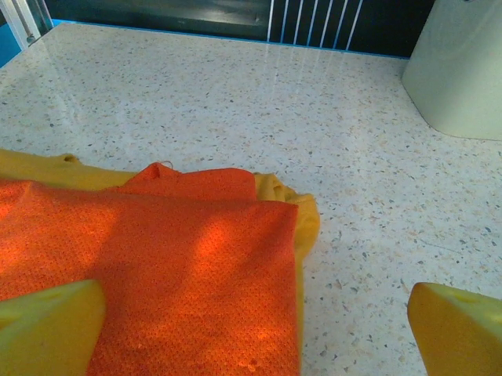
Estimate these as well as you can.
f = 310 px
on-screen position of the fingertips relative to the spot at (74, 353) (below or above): above
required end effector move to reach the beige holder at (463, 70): right 17.3 centimeters, up 4.5 centimeters and forward 20.6 centimeters
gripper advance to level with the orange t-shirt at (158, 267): 2.3 centimeters
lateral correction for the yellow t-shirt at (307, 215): right
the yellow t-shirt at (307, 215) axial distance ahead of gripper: 9.1 centimeters
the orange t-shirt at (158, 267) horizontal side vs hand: left
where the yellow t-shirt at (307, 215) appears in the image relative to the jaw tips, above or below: above
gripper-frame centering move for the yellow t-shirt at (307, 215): right 3.1 centimeters and down 2.7 centimeters
